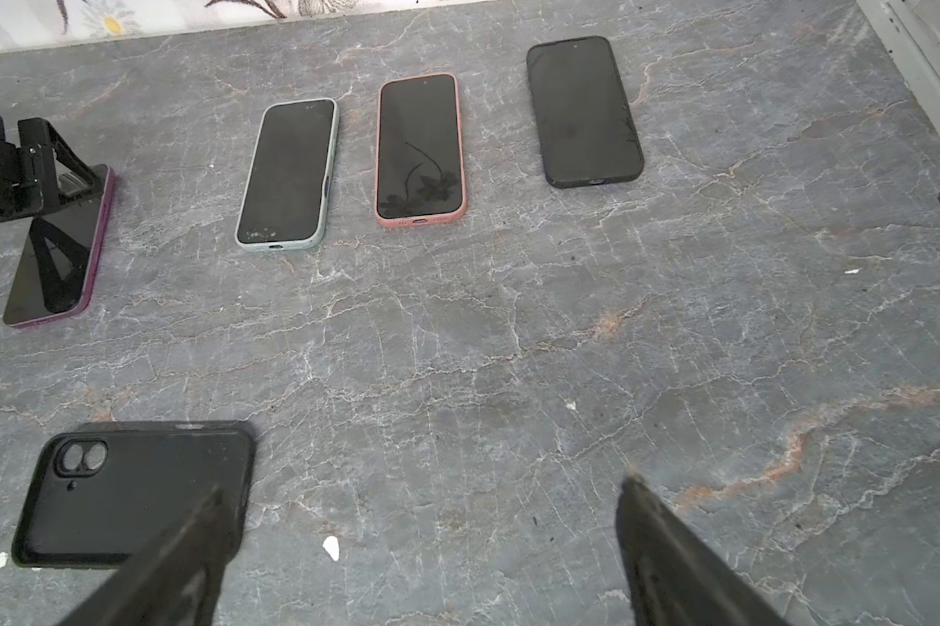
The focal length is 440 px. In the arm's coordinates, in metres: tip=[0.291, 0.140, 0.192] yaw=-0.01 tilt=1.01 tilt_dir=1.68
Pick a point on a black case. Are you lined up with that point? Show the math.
Black case: pixel (85, 525)
Where the gripper would land if it went straight down: (475, 528)
Error right in the picture ≈ -0.250 m
Error up in the picture ≈ 0.003 m
Picture right, in the arm's axes = (cos(yaw), sin(yaw)) = (cos(-0.01), sin(-0.01)) = (1.000, -0.010)
Picture up, in the arm's axes = (-sin(yaw), cos(yaw)) = (0.010, 1.000)
Move = error right × picture right + error up × picture up = -0.250 × (1.000, -0.010) + 0.003 × (0.010, 1.000) = (-0.250, 0.005) m
Target = tip + move = (0.291, 0.140) + (-0.250, 0.005) = (0.041, 0.145) m
Length of the move = √((-0.250)² + 0.005²) = 0.250 m
Lined up (within 0.02 m)? 0.250 ≥ 0.02, so no
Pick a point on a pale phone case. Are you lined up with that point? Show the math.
Pale phone case: pixel (308, 242)
Where the gripper would land if it went straight down: (475, 528)
Error right in the picture ≈ -0.119 m
Error up in the picture ≈ 0.188 m
Picture right, in the arm's axes = (cos(yaw), sin(yaw)) = (cos(-0.01), sin(-0.01)) = (1.000, -0.010)
Picture up, in the arm's axes = (-sin(yaw), cos(yaw)) = (0.010, 1.000)
Move = error right × picture right + error up × picture up = -0.119 × (1.000, -0.010) + 0.188 × (0.010, 1.000) = (-0.117, 0.189) m
Target = tip + move = (0.291, 0.140) + (-0.117, 0.189) = (0.174, 0.329) m
Length of the move = √((-0.117)² + 0.189²) = 0.222 m
Lined up (within 0.02 m)? 0.222 ≥ 0.02, so no
